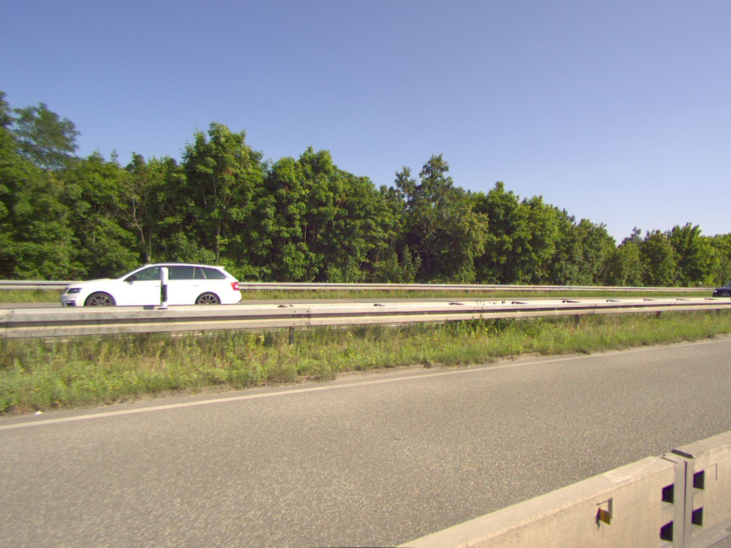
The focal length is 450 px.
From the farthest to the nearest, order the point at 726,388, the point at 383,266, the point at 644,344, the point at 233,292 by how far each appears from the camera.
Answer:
1. the point at 383,266
2. the point at 233,292
3. the point at 644,344
4. the point at 726,388

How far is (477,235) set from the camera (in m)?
32.3

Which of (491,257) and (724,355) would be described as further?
(491,257)

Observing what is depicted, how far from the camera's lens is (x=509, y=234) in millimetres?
34458

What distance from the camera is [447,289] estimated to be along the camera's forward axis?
27.3 metres

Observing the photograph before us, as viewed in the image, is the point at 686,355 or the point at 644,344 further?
the point at 644,344

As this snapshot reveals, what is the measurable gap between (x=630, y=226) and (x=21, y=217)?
70.1 m

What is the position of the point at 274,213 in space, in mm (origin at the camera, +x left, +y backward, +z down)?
(5967, -29653, -3811)

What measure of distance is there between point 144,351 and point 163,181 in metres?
21.4

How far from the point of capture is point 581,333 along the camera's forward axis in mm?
9958

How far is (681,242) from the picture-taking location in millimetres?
53955

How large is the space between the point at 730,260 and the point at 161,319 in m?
81.9

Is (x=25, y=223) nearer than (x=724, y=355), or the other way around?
(x=724, y=355)

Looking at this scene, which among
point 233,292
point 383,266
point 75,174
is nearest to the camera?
point 233,292

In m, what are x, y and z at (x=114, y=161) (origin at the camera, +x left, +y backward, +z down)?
(13.88, -25.00, -5.98)

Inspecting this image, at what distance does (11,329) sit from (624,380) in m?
8.23

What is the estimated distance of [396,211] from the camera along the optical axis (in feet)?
104

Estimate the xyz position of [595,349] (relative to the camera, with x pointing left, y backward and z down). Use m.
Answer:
(-4.74, -9.28, 1.49)

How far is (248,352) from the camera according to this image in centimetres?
687

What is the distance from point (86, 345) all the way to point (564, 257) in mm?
39287

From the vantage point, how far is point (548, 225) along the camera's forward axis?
1410 inches

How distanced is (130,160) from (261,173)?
26.0ft

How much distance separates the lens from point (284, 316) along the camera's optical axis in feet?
24.1
